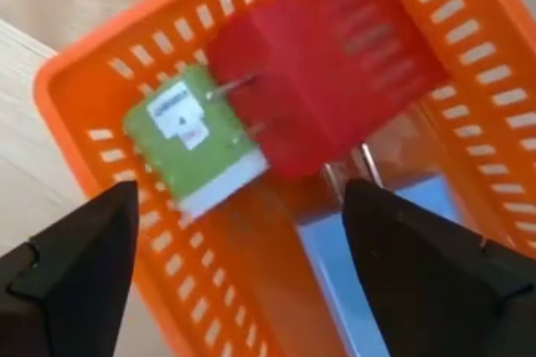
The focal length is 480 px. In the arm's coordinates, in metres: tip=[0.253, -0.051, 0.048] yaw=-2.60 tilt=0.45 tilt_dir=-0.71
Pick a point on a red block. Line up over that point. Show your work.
Red block: at (322, 80)
Where the gripper would land: (257, 183)
Error right in the picture: about 0.019 m
Error up in the picture: about 0.031 m
Picture right, in the arm's axes = (cos(yaw), sin(yaw)) = (cos(-2.60), sin(-2.60)) = (-0.857, -0.516)
Picture up, in the arm's axes = (-sin(yaw), cos(yaw)) = (0.516, -0.857)
Move = error right * picture right + error up * picture up = 0.019 * (-0.857, -0.516) + 0.031 * (0.516, -0.857) = (0.000, -0.036) m
Goal = tip + move = (0.253, -0.051) + (0.000, -0.036) = (0.253, -0.087) m
Distance to move = sqrt(0.000^2 + (-0.036)^2) = 0.036 m
Lined up before moving (within 0.02 m)? 0.036 >= 0.02, so no
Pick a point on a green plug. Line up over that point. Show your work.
Green plug: at (193, 138)
Where the gripper would land: (257, 183)
Error right in the picture: about -0.018 m
Error up in the picture: about 0.015 m
Picture right, in the arm's axes = (cos(yaw), sin(yaw)) = (cos(-2.60), sin(-2.60)) = (-0.857, -0.516)
Picture up, in the arm's axes = (-sin(yaw), cos(yaw)) = (0.516, -0.857)
Move = error right * picture right + error up * picture up = -0.018 * (-0.857, -0.516) + 0.015 * (0.516, -0.857) = (0.023, -0.004) m
Goal = tip + move = (0.253, -0.051) + (0.023, -0.004) = (0.276, -0.055) m
Distance to move = sqrt(0.023^2 + (-0.004)^2) = 0.023 m
Lined up before moving (within 0.02 m)? 0.023 >= 0.02, so no
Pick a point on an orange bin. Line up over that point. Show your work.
Orange bin: at (498, 153)
Where the gripper would land: (257, 183)
Error right in the picture: about 0.072 m
Error up in the picture: about 0.011 m
Picture right, in the arm's axes = (cos(yaw), sin(yaw)) = (cos(-2.60), sin(-2.60)) = (-0.857, -0.516)
Picture up, in the arm's axes = (-sin(yaw), cos(yaw)) = (0.516, -0.857)
Move = error right * picture right + error up * picture up = 0.072 * (-0.857, -0.516) + 0.011 * (0.516, -0.857) = (-0.056, -0.047) m
Goal = tip + move = (0.253, -0.051) + (-0.056, -0.047) = (0.197, -0.098) m
Distance to move = sqrt((-0.056)^2 + (-0.047)^2) = 0.073 m
Lined up before moving (within 0.02 m)? 0.073 >= 0.02, so no
